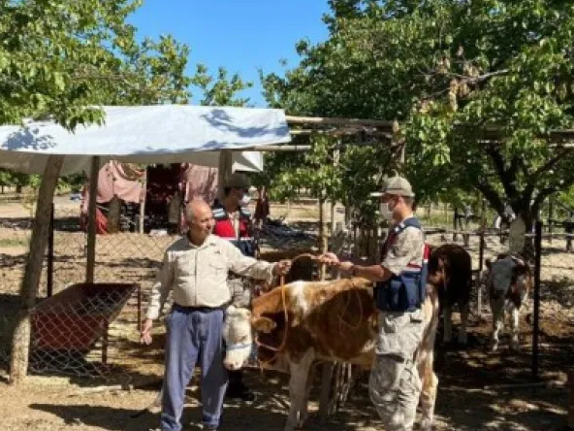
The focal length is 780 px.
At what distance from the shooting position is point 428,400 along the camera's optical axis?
6.05 metres

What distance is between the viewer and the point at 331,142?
25.0 ft

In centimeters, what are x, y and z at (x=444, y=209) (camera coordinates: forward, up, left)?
(4159, 34, -841)

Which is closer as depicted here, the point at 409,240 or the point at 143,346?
the point at 409,240

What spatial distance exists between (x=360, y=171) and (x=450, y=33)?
325 cm

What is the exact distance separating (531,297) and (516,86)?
291 inches

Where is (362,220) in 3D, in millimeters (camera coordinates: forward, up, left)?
(7877, -53, -759)

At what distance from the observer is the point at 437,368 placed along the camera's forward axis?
870 centimetres

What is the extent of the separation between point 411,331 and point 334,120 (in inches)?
105

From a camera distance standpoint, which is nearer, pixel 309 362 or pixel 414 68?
pixel 309 362

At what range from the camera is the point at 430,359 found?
597 centimetres

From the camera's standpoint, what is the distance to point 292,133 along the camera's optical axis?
7.83m

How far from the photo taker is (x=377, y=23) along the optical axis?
41.9ft

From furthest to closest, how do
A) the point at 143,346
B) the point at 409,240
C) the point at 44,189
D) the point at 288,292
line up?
the point at 143,346
the point at 44,189
the point at 288,292
the point at 409,240

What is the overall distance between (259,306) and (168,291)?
0.72 metres

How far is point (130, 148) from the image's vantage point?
7322 mm

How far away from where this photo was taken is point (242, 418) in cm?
669

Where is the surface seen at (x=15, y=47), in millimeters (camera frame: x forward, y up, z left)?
(6222, 1335, 2157)

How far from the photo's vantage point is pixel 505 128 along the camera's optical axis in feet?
21.4

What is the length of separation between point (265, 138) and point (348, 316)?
1.96 meters

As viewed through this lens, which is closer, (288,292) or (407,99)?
(288,292)

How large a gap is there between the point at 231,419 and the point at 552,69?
3.85m

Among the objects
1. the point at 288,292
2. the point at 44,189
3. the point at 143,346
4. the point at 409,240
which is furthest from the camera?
the point at 143,346
